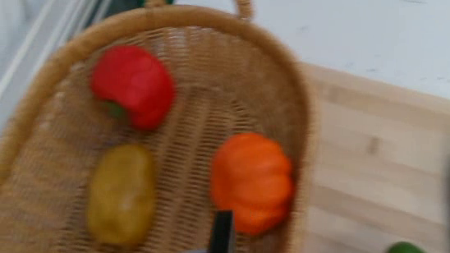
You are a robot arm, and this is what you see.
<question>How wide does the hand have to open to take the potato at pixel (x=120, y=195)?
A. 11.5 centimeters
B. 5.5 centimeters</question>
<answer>B</answer>
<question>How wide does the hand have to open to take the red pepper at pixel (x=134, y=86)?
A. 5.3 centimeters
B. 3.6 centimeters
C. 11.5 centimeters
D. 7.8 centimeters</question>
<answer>D</answer>
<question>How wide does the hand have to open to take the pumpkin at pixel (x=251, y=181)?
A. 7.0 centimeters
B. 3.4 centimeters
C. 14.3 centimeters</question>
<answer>A</answer>
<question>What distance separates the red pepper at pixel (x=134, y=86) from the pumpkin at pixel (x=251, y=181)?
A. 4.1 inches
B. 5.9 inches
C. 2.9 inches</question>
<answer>B</answer>
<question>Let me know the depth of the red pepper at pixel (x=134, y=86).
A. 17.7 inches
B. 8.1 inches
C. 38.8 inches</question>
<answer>A</answer>
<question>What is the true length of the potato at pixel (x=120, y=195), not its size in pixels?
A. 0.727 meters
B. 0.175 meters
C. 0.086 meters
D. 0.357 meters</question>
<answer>C</answer>
